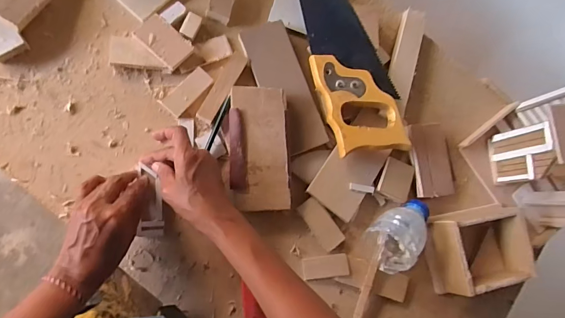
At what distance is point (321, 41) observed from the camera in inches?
19.72

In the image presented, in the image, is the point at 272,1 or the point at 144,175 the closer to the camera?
the point at 144,175

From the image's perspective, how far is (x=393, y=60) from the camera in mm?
531

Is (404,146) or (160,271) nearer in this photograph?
(160,271)

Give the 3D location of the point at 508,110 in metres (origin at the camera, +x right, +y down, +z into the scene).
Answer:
(0.338, -0.073, 0.564)

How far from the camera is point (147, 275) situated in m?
0.420

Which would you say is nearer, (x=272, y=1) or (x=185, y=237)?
(x=185, y=237)

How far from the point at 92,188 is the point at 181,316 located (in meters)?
0.169

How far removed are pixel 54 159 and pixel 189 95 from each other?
177 mm

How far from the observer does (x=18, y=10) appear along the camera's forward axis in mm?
397

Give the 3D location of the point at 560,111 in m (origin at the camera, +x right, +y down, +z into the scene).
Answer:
(0.332, -0.058, 0.455)

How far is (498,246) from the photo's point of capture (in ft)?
1.752

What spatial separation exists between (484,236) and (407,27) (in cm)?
31.9

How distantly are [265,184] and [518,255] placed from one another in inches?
13.88

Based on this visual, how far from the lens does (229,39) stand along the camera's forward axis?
1.593 feet

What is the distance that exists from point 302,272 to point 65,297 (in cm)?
26.7

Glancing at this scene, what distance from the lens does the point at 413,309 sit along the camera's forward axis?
49.7 cm

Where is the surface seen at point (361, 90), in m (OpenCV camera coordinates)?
(0.102, -0.090, 0.478)

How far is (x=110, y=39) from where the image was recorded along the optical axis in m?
0.445

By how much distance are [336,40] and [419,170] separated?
214 mm

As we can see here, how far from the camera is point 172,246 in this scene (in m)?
0.433
